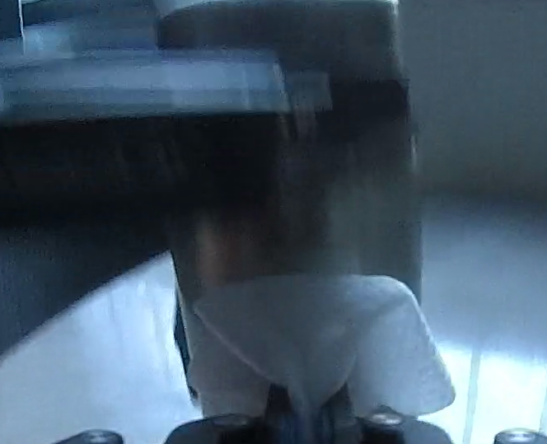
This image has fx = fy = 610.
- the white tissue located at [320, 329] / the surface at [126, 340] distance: 42.4 cm
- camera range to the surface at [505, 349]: 43.8 cm
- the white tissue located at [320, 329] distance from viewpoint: 12.5 cm
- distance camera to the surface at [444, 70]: 81.4 cm
